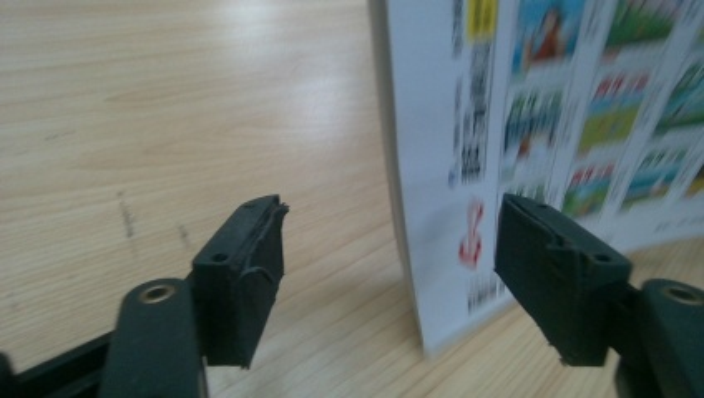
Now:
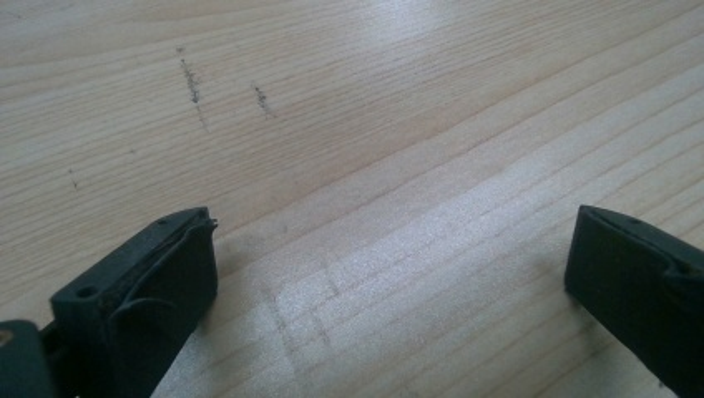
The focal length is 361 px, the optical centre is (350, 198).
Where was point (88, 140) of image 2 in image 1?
[31, 267]
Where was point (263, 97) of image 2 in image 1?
[185, 234]
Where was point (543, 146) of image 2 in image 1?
[380, 272]
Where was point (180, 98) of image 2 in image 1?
[116, 233]
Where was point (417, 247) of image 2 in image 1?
[291, 347]
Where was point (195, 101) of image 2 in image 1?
[129, 236]
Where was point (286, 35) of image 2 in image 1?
[206, 186]
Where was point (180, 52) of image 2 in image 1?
[119, 195]
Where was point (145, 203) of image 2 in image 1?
[79, 320]
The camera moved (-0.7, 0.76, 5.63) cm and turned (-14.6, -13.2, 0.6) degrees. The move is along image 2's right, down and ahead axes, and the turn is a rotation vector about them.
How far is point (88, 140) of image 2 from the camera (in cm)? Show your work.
Match in image 1: (31, 267)
Lens distortion: small
With the camera's turn undone = (31, 267) rotated by (14.6, 13.2, -0.6) degrees = (159, 173)
Parallax in x = 159 - 88 = 71 px
Pixels from centre = 159 - 350 = -191 px
Depth = (focal length * move right - pixels from centre * move ahead) / parallax = (361 * (-0.7) - (-191) * 5.63) / 71 = (-252.7 - (-1075.33)) / 71 = 822.63 / 71 = 11.6 cm
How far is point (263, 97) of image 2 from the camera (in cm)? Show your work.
Match in image 1: (185, 234)
Lens distortion: small
With the camera's turn undone = (185, 234) rotated by (14.6, 13.2, -0.6) degrees = (277, 143)
Parallax in y = 143 - 97 = 46 px
Pixels from centre = 143 - 198 = -55 px
Depth = (focal length * move down - pixels from centre * move ahead) / parallax = (361 * 0.76 - (-55) * 5.63) / 46 = (274.36 - (-309.65)) / 46 = 584.01 / 46 = 12.7 cm
